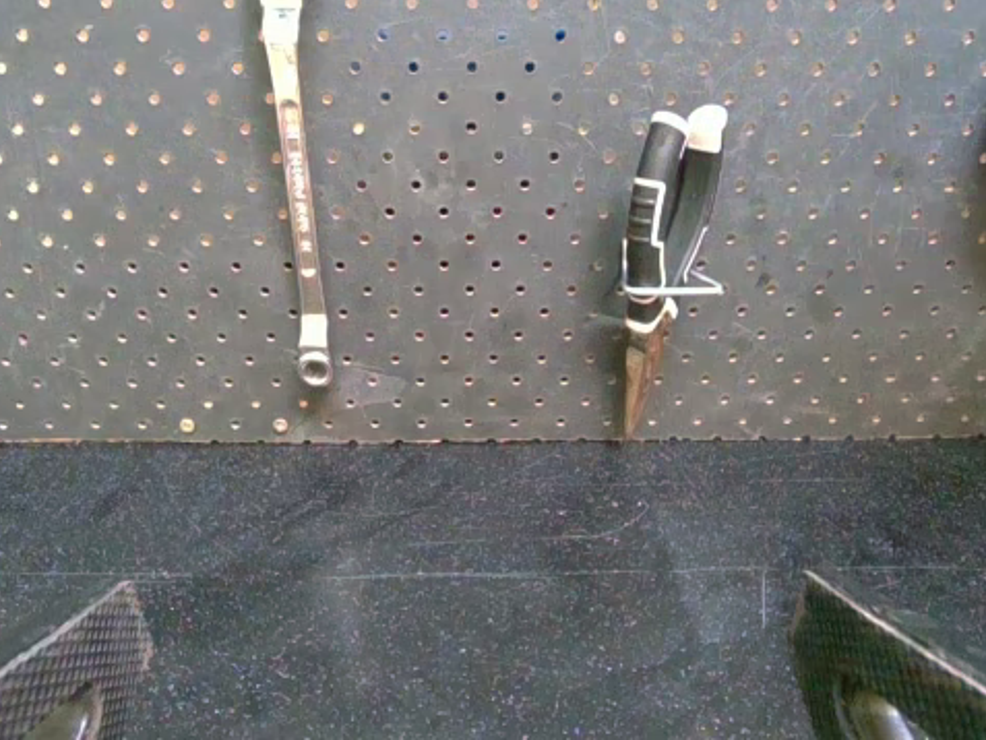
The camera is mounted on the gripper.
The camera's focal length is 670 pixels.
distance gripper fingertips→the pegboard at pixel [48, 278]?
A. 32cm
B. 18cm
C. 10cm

A

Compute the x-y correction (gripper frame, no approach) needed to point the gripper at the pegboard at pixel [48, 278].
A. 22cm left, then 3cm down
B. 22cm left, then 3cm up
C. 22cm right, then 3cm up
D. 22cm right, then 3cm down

A

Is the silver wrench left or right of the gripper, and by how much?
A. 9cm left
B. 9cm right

A

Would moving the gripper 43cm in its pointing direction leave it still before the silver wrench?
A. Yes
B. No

B

